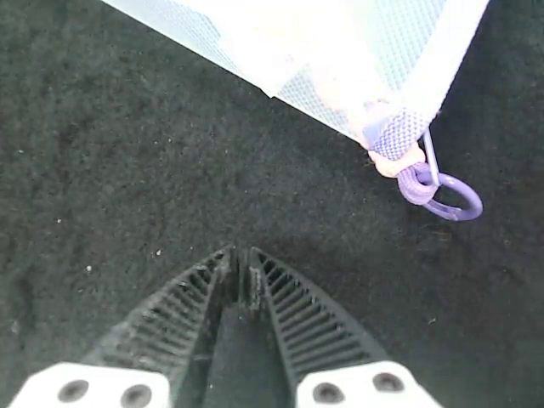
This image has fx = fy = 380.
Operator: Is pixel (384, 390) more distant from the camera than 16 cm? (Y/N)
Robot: N
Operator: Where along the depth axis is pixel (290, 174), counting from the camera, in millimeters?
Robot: 143 mm
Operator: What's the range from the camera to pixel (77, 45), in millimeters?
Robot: 144 mm
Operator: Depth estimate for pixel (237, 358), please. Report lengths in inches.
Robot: 5 in
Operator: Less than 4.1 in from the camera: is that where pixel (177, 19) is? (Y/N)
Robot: N
